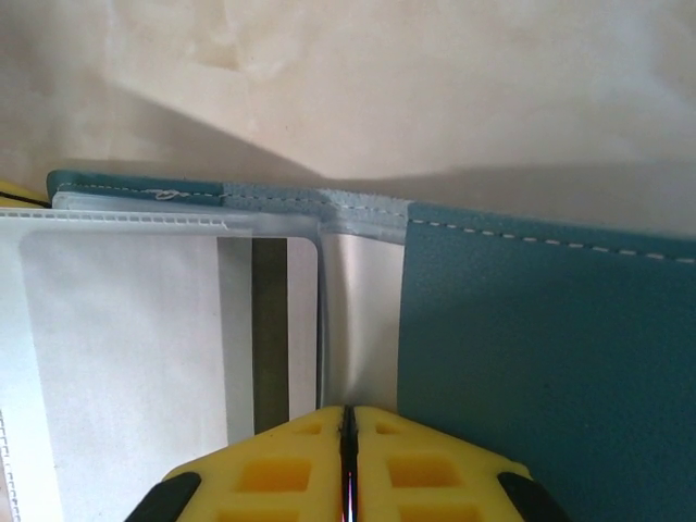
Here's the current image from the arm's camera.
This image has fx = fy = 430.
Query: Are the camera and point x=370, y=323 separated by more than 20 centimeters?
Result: No
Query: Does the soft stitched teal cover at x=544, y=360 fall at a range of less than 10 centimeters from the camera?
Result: Yes
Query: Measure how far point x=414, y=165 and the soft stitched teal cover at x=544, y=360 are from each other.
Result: 4.0 centimeters
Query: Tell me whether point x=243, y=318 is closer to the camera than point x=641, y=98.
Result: No
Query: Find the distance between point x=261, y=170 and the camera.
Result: 9.1 centimeters
